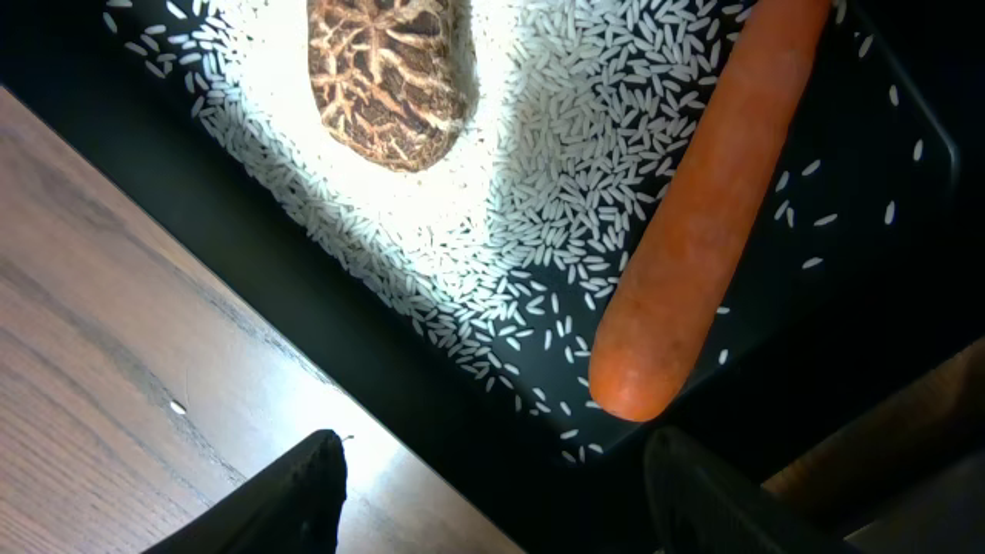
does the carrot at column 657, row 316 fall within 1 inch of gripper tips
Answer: No
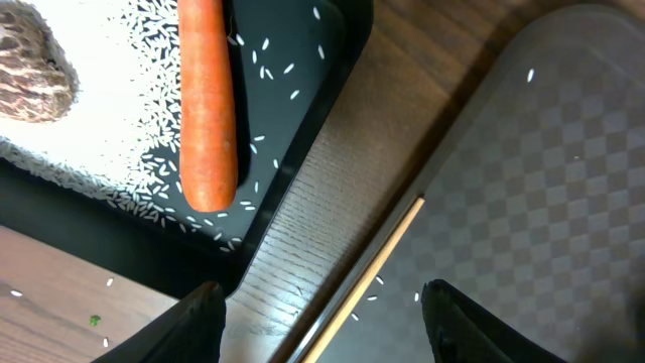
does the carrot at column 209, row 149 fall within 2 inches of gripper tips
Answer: No
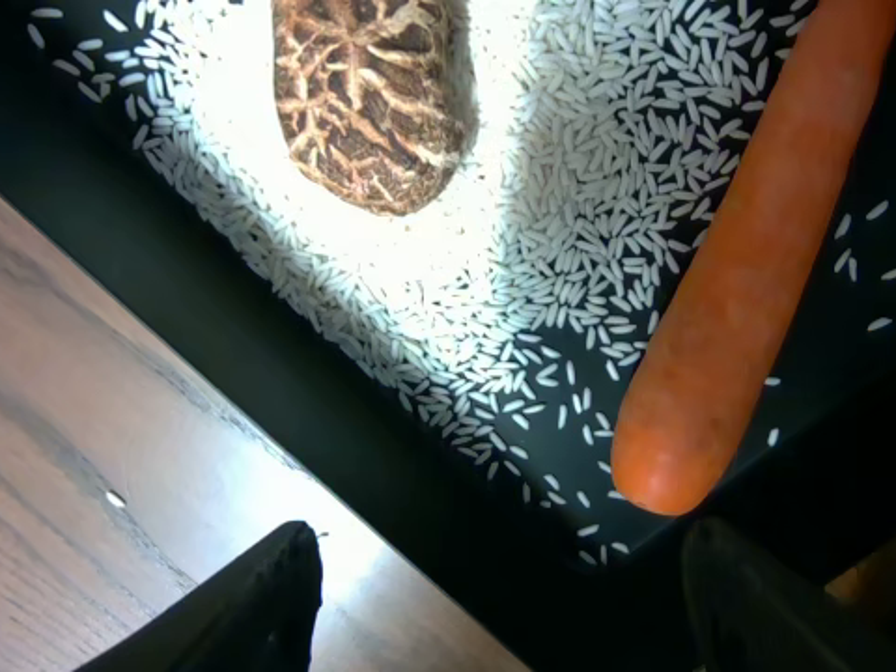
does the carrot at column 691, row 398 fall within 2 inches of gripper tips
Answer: No
